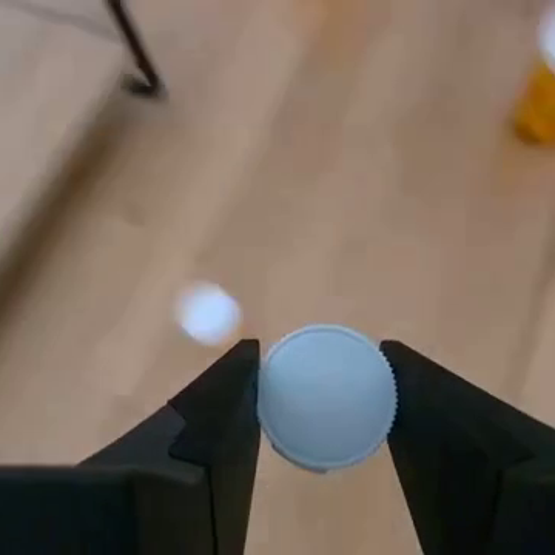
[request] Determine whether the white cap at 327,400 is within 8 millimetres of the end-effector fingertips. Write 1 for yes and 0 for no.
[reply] 0
